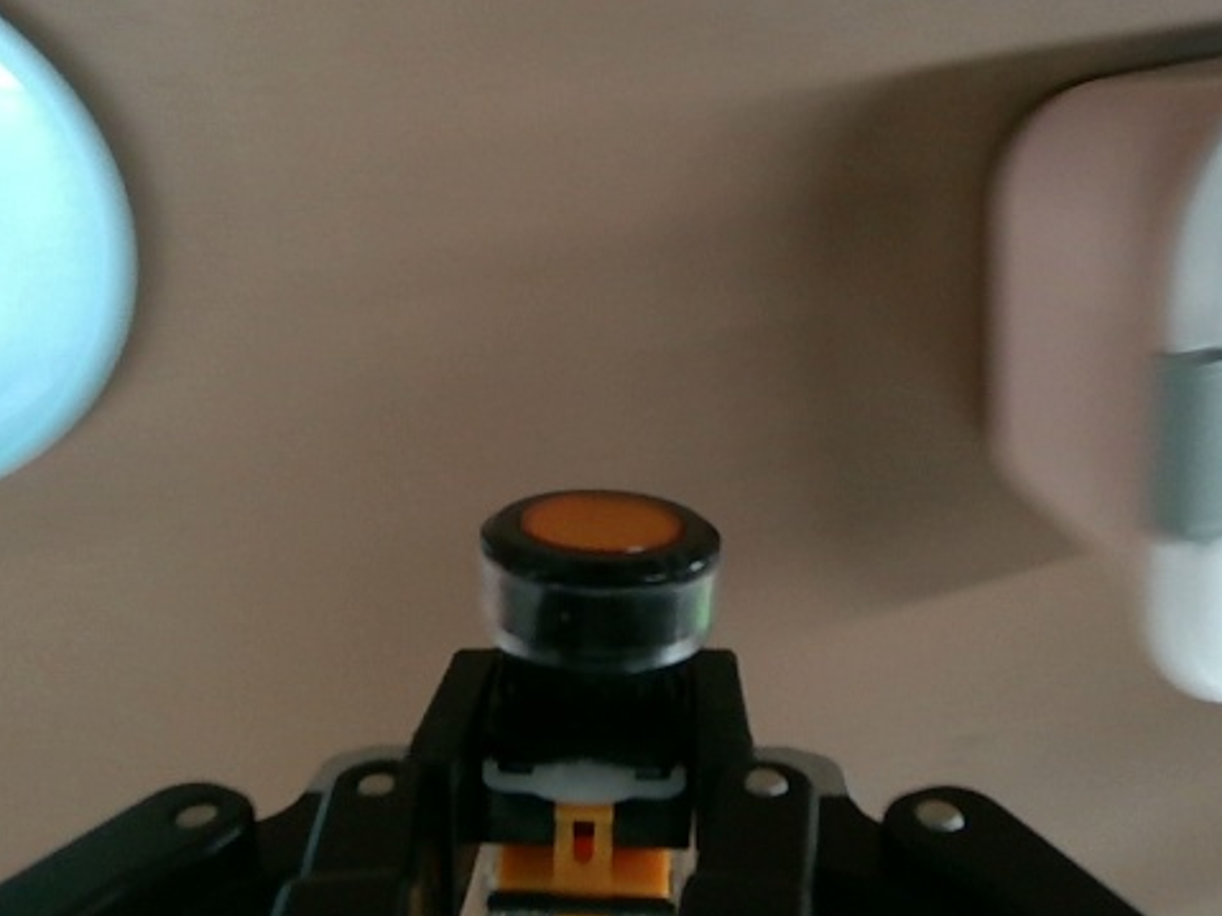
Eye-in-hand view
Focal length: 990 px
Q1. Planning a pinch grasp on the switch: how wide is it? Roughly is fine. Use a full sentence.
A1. The real-world width of the switch is close to 0.03 m.

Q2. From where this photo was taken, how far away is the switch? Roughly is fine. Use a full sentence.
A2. The switch appears at a camera distance of 0.13 m.

